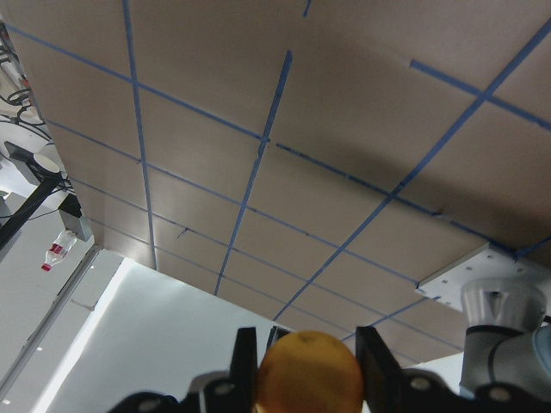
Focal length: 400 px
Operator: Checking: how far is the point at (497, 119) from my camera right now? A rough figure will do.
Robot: 0.50 m
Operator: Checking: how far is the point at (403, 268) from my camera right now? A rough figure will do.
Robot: 0.87 m
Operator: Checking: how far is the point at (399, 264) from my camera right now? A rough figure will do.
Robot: 0.86 m
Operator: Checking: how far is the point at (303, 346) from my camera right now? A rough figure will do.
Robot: 0.15 m
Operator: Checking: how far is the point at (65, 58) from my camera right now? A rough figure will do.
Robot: 0.68 m
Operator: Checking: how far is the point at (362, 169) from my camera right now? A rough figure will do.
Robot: 0.66 m
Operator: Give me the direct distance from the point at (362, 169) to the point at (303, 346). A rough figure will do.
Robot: 0.54 m
